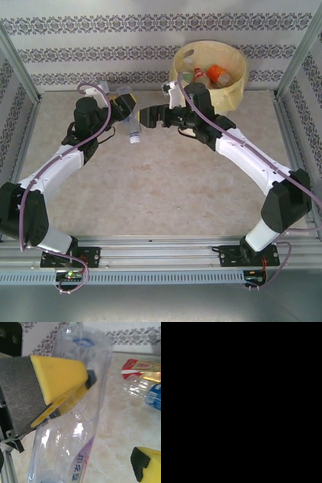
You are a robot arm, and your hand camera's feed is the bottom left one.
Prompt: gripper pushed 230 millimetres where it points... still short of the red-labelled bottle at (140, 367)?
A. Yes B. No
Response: A

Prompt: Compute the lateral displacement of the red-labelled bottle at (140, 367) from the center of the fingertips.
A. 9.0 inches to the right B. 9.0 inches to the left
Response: A

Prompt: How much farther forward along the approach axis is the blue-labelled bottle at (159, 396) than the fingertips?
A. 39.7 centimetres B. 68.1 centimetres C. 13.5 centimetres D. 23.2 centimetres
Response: D

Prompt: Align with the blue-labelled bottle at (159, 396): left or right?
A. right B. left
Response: A

